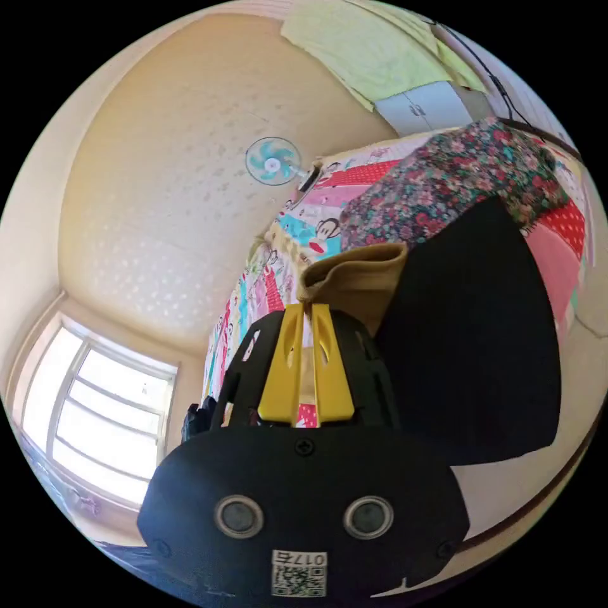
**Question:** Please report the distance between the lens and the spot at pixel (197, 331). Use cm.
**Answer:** 181.8

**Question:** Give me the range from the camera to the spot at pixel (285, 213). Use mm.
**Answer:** 1189

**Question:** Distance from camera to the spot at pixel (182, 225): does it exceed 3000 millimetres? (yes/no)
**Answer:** No.

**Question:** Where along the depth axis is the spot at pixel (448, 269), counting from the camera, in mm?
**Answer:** 199

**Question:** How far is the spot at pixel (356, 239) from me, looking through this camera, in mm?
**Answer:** 416

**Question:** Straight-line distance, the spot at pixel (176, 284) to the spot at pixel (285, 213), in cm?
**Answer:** 120.4

